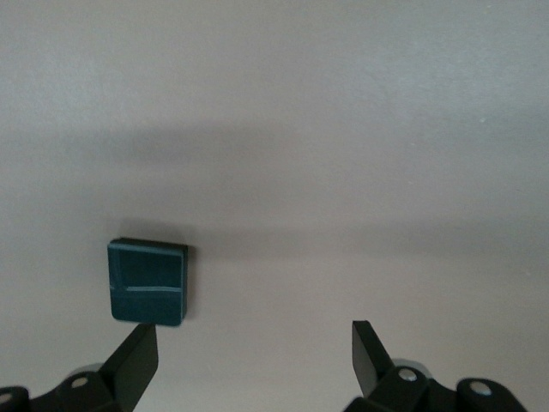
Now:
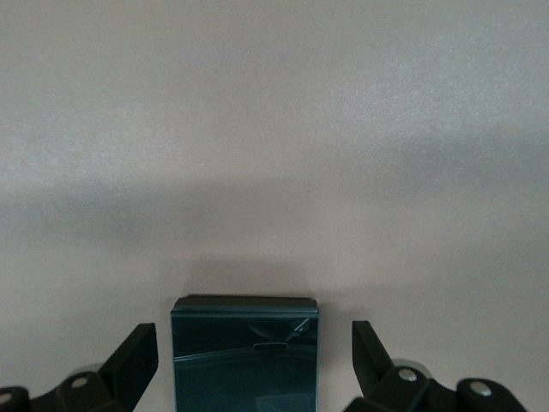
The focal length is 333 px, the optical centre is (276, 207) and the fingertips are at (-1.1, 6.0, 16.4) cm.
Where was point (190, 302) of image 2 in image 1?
[118, 241]
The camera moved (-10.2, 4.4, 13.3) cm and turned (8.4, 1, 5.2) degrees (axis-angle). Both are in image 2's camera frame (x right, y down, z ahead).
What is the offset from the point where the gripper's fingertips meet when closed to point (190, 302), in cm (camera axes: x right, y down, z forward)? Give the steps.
Same point in image 1: (118, 241)
Lens distortion: small
With the camera's turn undone = (118, 241) rotated by (-8.4, -1, -5.2) degrees = (112, 307)
Parallax in x = 112 − 190 = -78 px
Pixels from centre = 112 − 276 = -164 px
Depth = (focal length × move right − pixels from centre × move ahead) / parallax = (333 × (-10.2) − (-164) × 13.3) / (-78) = (-3396.6 − (-2181.2)) / (-78) = -1215.4 / (-78) = 15.6 cm
Right of the camera = (x − centre x) × depth / focal length = (190 − 276) × 15.6 / 333 = -4.0 cm
Down from the camera = (y − centre y) × depth / focal length = (302 − 207) × 15.6 / 333 = 4.5 cm
From the fingertips = (right, down, depth) − fingertips = (-4.0, 4.5, 15.6) − (-1.1, 6.0, 16.4) = (-2.9, -1.5, -0.8) cm
Would closing now pinch that exact spot? maybe
